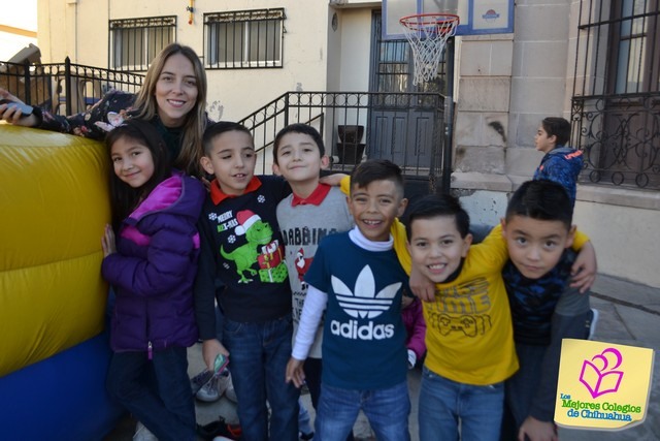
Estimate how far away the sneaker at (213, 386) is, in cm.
307.2
